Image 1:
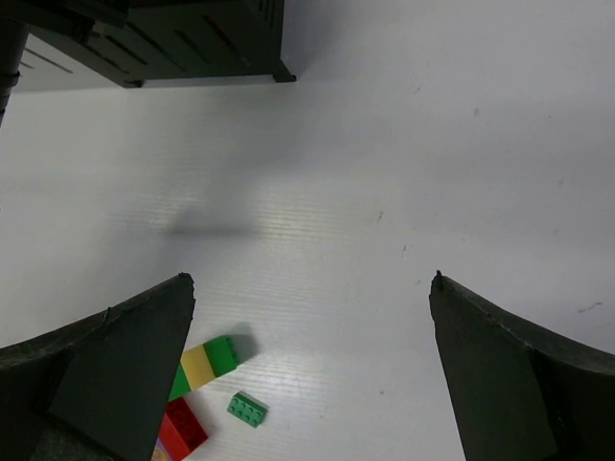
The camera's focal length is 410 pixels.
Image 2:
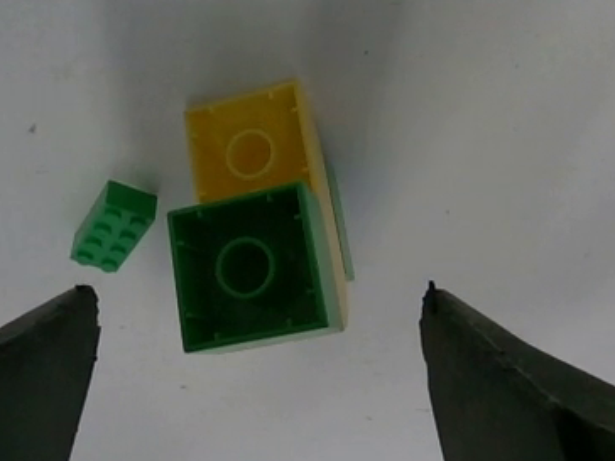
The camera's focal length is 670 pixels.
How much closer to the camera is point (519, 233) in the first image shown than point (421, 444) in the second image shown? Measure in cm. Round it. 5 centimetres.
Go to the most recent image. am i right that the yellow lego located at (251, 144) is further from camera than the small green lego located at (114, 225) Nope.
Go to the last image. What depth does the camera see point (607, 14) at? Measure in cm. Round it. 16 centimetres.
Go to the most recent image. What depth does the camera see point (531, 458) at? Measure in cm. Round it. 8 centimetres.
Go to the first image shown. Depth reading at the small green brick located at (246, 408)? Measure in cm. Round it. 37 centimetres.
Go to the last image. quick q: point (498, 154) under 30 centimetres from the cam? Yep.
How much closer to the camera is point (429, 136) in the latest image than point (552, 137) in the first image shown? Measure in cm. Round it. 14 centimetres.
